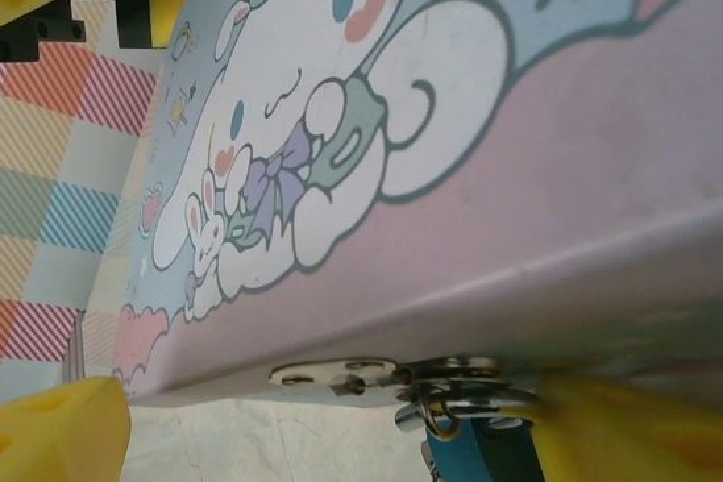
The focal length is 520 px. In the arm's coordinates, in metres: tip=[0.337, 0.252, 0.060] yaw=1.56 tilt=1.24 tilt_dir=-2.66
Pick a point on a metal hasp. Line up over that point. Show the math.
Metal hasp: pixel (333, 375)
Going straight down, the gripper lands at: (328, 401)
Gap right in the picture ≈ 0.021 m
Gap up in the picture ≈ -0.001 m
Picture right, in the arm's axes = (cos(yaw), sin(yaw)) = (cos(1.56), sin(1.56)) = (0.011, 1.000)
Picture up, in the arm's axes = (-sin(yaw), cos(yaw)) = (-1.000, 0.011)
Move = gap right × picture right + gap up × picture up = 0.021 × (0.011, 1.000) + (-0.001) × (-1.000, 0.011) = (0.001, 0.021) m
Target = tip + move = (0.337, 0.252) + (0.001, 0.021) = (0.338, 0.273) m
Distance to move = √(0.001² + 0.021²) = 0.021 m
Already lined up (within 0.02 m)? 0.021 ≥ 0.02, so no
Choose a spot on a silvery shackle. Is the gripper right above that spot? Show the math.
Silvery shackle: pixel (458, 395)
Going straight down, the gripper lands at: (328, 401)
Gap right in the picture ≈ 0.025 m
Gap up in the picture ≈ -0.003 m
Picture right, in the arm's axes = (cos(yaw), sin(yaw)) = (cos(1.56), sin(1.56)) = (0.011, 1.000)
Picture up, in the arm's axes = (-sin(yaw), cos(yaw)) = (-1.000, 0.011)
Move = gap right × picture right + gap up × picture up = 0.025 × (0.011, 1.000) + (-0.003) × (-1.000, 0.011) = (0.003, 0.025) m
Target = tip + move = (0.337, 0.252) + (0.003, 0.025) = (0.340, 0.277) m
Distance to move = √(0.003² + 0.025²) = 0.025 m
Lined up (within 0.02 m)? 0.025 ≥ 0.02, so no
